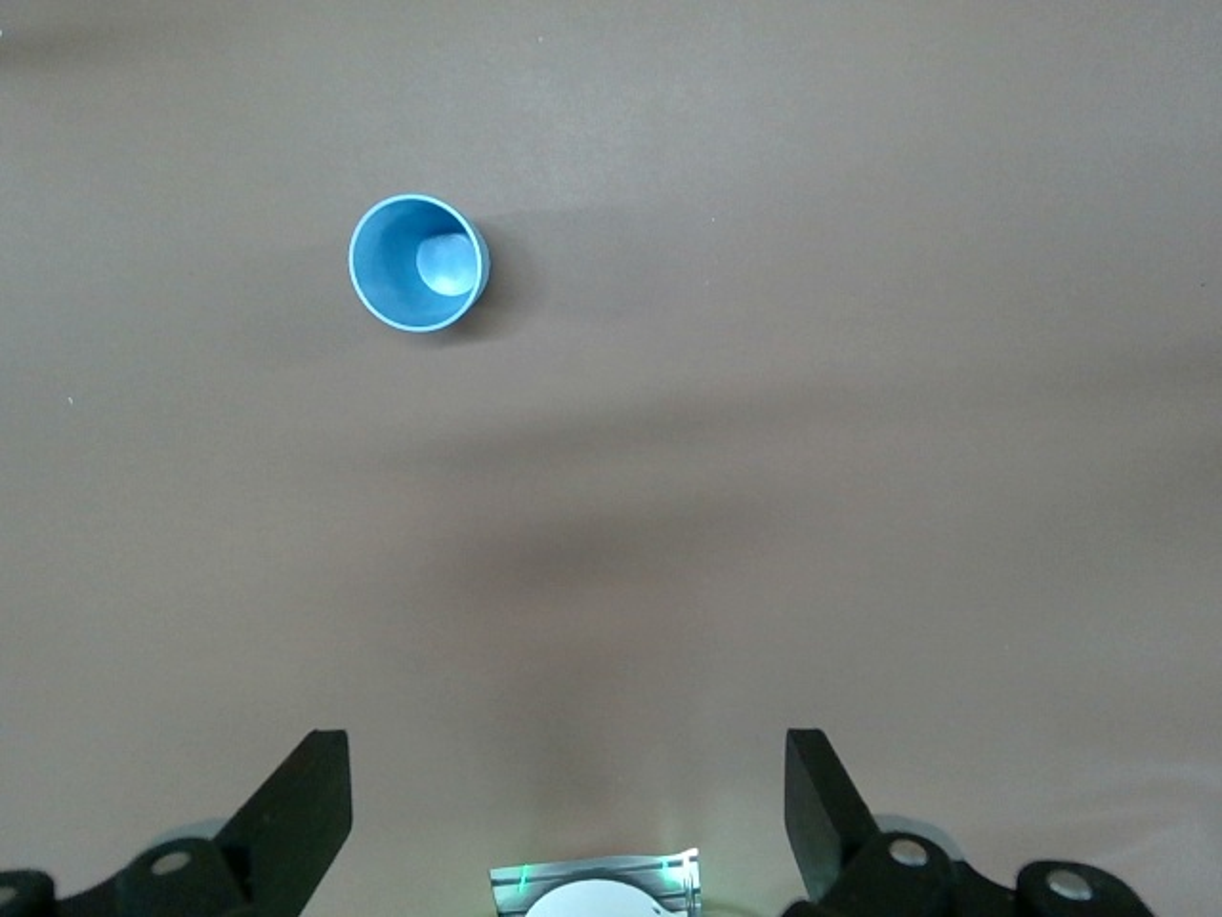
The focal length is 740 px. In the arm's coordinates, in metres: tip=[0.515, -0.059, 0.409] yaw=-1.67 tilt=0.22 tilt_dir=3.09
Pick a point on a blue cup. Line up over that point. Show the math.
Blue cup: pixel (417, 256)
Going straight down, the gripper lands at: (596, 381)
Offset right in the image ≈ -0.127 m
Offset up in the image ≈ 0.095 m
Image right, in the arm's axes = (cos(yaw), sin(yaw)) = (cos(-1.67), sin(-1.67)) = (-0.099, -0.995)
Image up, in the arm's axes = (-sin(yaw), cos(yaw)) = (0.995, -0.099)
Move = offset right × image right + offset up × image up = -0.127 × (-0.099, -0.995) + 0.095 × (0.995, -0.099) = (0.107, 0.117) m
Target = tip + move = (0.515, -0.059) + (0.107, 0.117) = (0.622, 0.058) m
Distance to move = √(0.107² + 0.117²) = 0.159 m
Lined up to begin with (within 0.02 m)? 0.159 ≥ 0.02, so no
